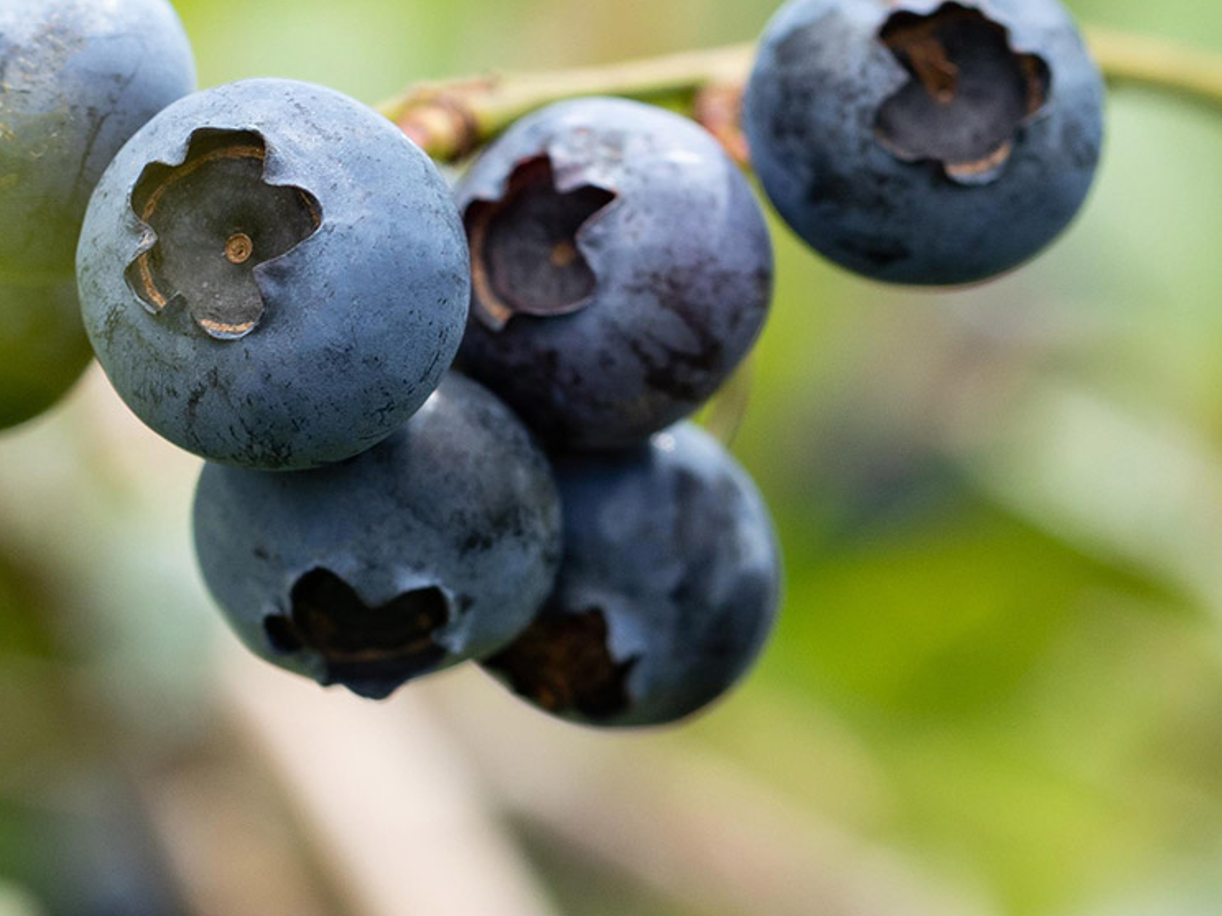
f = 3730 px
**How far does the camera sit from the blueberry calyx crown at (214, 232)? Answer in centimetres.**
around 14.7 centimetres

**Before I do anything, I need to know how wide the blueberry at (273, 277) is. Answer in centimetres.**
around 1.5 centimetres

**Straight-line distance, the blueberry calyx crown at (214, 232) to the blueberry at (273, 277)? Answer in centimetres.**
around 0.6 centimetres

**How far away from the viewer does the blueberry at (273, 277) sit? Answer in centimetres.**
around 14.1 centimetres

